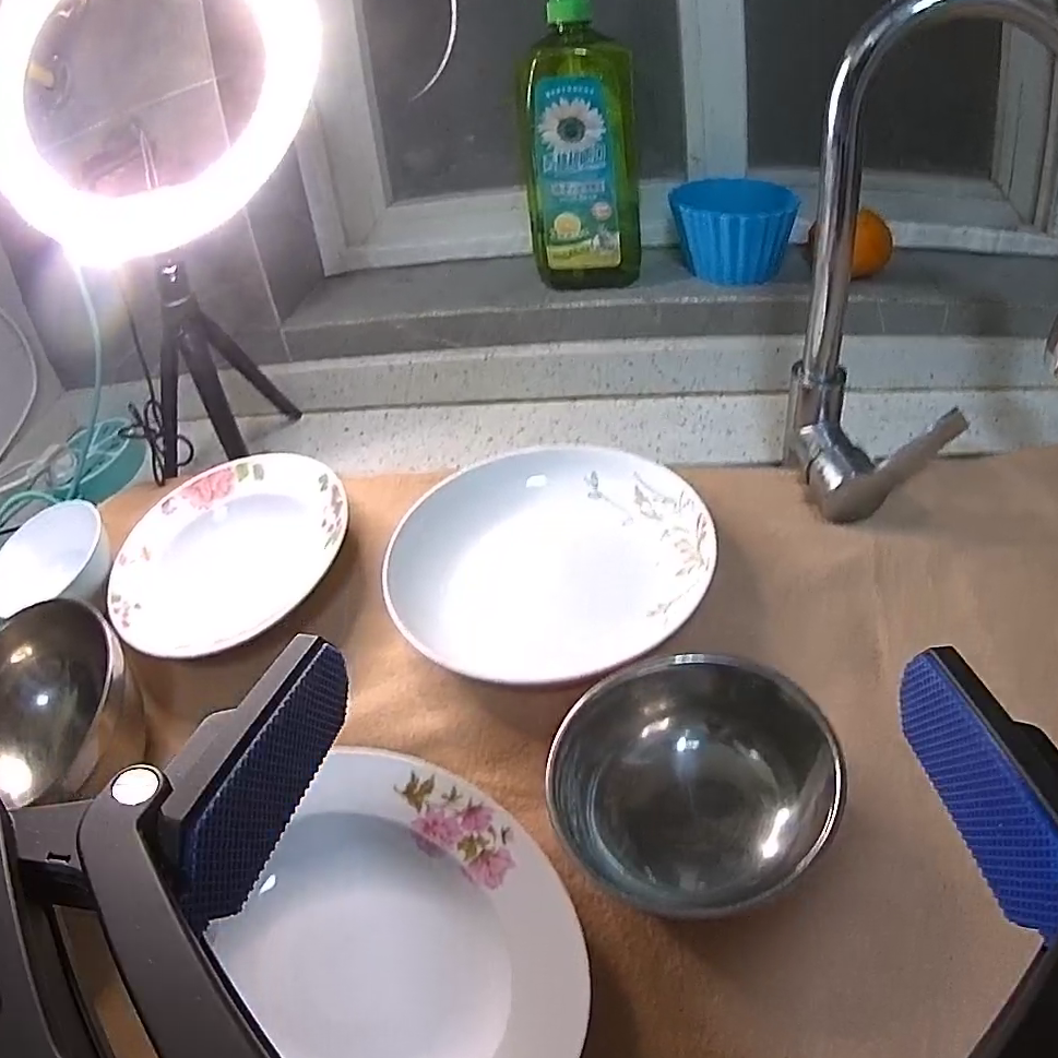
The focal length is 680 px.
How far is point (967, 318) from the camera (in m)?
0.53
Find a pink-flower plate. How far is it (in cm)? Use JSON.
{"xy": [396, 953], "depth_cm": 20.9}
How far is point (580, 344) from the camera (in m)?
0.56
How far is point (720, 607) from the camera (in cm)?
35.2
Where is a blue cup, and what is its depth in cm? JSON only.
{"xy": [734, 228], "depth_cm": 50.3}
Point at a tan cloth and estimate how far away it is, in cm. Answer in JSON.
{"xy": [997, 592], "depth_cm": 33.7}
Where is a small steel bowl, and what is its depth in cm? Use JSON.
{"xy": [696, 784], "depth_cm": 25.7}
